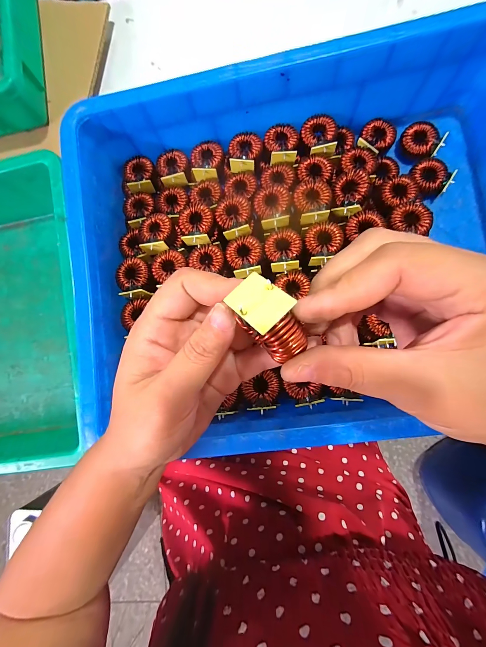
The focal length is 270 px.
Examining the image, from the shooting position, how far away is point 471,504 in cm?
65.0

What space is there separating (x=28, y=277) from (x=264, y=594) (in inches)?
15.99

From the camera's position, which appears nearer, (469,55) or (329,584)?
(329,584)

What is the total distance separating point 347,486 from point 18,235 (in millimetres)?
521

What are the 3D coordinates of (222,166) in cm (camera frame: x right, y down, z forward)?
(-2.3, -17.5, 29.7)

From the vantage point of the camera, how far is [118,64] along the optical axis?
350 mm

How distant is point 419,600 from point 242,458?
0.842ft

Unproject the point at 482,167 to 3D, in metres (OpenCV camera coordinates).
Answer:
(0.252, -0.164, 0.281)

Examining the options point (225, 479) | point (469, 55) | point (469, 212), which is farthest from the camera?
point (225, 479)

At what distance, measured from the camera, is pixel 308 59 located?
0.228 meters

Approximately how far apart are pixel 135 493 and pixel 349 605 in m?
0.178

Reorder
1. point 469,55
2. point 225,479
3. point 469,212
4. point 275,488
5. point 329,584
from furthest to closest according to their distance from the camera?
point 225,479 > point 275,488 > point 469,212 > point 469,55 > point 329,584

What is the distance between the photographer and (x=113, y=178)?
1.001 ft

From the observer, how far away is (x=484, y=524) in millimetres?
615

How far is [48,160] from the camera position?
0.813 feet

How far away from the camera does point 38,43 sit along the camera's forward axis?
331 mm

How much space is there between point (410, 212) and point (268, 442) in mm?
239

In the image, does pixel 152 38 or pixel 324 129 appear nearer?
pixel 324 129

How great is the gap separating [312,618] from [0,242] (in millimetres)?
488

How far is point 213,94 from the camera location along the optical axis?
0.244 metres

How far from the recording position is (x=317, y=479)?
14.05 inches

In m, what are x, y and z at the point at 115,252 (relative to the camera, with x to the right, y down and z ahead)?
(-0.138, -0.077, 0.288)

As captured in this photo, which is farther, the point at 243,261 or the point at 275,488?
the point at 275,488
